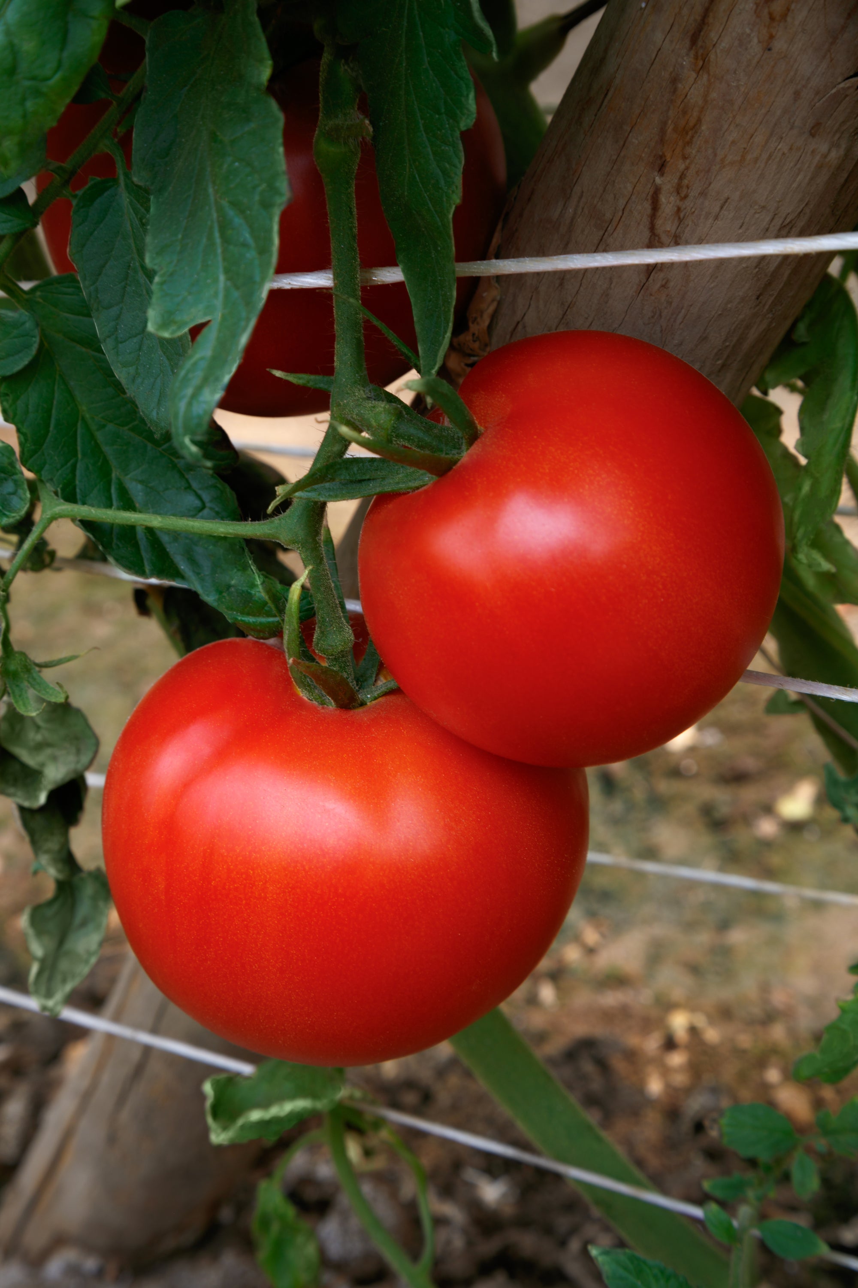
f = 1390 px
(1) Camera-to-spot at (231, 113) range?
Solution: 205 millimeters
(2) Distance of the green tomato leaf at (125, 290) from the lens?
Solution: 240 millimeters
(3) Camera-to-tomato sepal at (358, 479) range?
Solution: 225 millimeters
(4) What's the distance from my viewpoint to the spot at (607, 713)?
Solution: 220 millimeters
